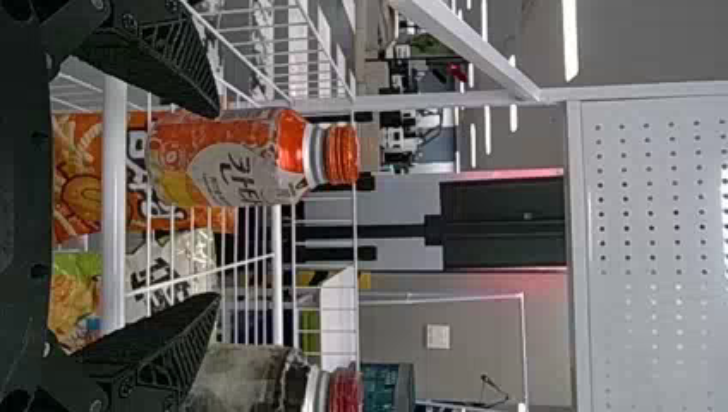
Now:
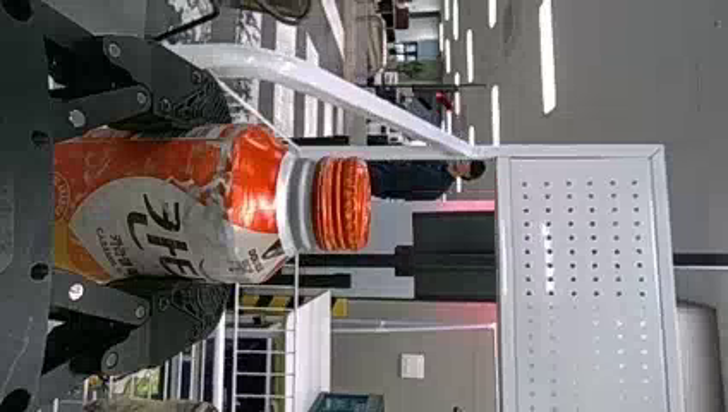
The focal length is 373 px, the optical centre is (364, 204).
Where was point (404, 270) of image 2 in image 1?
[433, 239]
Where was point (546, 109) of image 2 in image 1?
[568, 77]
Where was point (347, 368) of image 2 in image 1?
[373, 340]
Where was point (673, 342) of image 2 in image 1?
out of view
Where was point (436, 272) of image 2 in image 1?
[467, 240]
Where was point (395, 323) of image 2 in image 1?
[420, 295]
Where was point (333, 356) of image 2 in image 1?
[359, 328]
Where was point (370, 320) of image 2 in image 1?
[395, 292]
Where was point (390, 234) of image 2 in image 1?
[418, 204]
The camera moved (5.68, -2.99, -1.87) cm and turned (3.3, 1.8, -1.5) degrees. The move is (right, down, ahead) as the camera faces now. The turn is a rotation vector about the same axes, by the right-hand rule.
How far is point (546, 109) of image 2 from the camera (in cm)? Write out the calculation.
Same point in image 1: (568, 77)
Lens distortion: small
Corrected for the turn = (568, 77) rotated by (-3.3, -1.8, 1.5) degrees = (553, 107)
Parallax in x = 553 - 546 = 7 px, too small to triangulate
Estimated depth ~ 380.6 cm
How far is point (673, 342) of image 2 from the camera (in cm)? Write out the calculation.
Same point in image 1: out of view, so can't triangulate
Estimated depth ~ 41.1 cm
